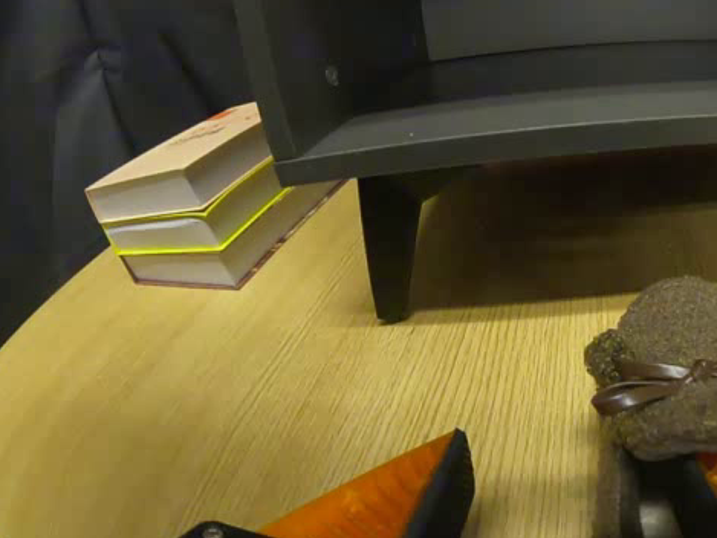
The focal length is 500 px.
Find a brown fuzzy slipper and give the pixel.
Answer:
(700, 384)

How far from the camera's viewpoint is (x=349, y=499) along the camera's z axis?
11.7 centimetres

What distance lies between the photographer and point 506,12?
1.266 feet

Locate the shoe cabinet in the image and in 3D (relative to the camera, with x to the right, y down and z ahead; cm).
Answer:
[612,118], at (10.2, -7.3, 17.9)

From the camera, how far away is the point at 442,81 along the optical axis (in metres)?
0.327

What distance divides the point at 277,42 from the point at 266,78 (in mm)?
20

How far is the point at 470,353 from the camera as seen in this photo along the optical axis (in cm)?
25.3

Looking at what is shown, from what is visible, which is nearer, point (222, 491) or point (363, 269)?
point (222, 491)

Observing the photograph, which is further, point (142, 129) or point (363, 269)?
point (142, 129)

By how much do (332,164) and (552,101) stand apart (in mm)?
114

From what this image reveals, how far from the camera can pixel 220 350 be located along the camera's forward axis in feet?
1.094

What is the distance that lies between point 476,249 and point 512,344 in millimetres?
108

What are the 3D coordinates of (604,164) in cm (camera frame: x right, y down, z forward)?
(20.9, -10.6, 38.7)

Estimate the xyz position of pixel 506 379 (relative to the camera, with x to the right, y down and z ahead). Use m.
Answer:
(0.068, 0.062, 0.229)

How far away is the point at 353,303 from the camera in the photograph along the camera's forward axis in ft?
1.076

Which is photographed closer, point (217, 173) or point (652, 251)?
point (652, 251)

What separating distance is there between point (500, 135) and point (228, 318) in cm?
25.4

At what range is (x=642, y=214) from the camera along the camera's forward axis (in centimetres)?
30.5

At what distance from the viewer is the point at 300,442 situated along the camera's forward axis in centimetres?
24.1
